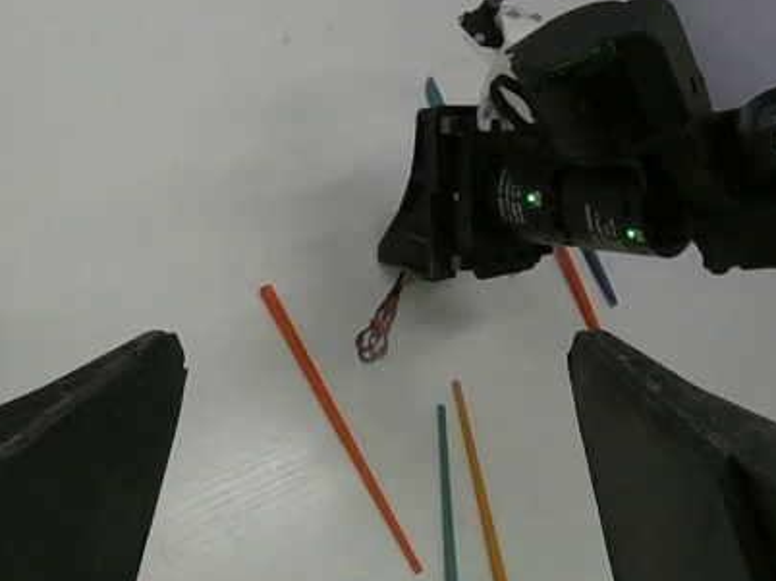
Q: Tell me whether the jaws would still fall short of the teal stick at pixel <444, 454> once pushed 9 centimetres along their axis. Return a boolean.
A: true
Q: Lateral offset, tool tip to the orange stick at pixel <286, 325>?
A: The lateral offset of the orange stick at pixel <286, 325> from the gripper fingertips is 6.4 centimetres left.
Q: In this wrist-cam shot, is the teal stick at pixel <444, 454> on the left or the right side of the fingers?
A: In this image, the teal stick at pixel <444, 454> sits on the gripper's right.
Q: How far ahead along the tool axis is the orange stick at pixel <286, 325> from the TCP?
A: The forward offset of the orange stick at pixel <286, 325> from the gripper's fingertips along the approach axis is 17.2 centimetres.
